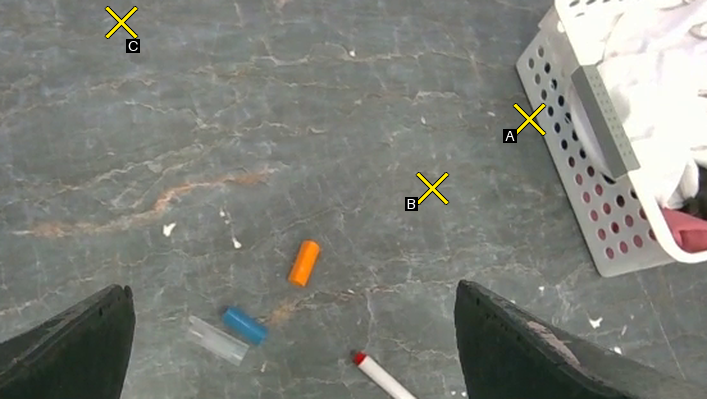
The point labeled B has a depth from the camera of 42.6 cm.
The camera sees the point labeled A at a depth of 47.0 cm.
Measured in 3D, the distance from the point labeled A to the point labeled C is 33.4 cm.
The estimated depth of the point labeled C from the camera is 41.7 cm.
